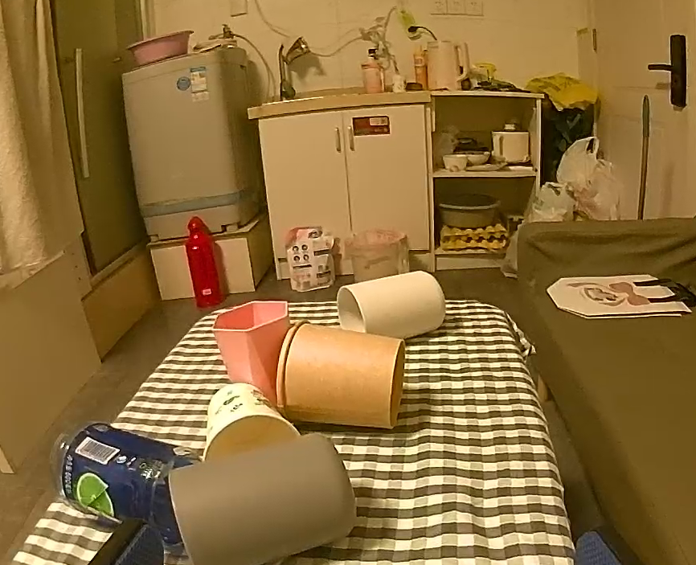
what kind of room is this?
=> It's a small home space with a kitchen counter and sink along the back wall and a sofa on the right.
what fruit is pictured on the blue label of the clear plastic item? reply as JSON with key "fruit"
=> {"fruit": "lime"}
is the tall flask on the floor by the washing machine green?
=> No, the flask on the floor there is red.
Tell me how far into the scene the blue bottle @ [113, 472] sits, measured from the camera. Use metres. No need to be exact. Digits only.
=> 0.3
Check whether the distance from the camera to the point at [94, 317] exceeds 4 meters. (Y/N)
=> N
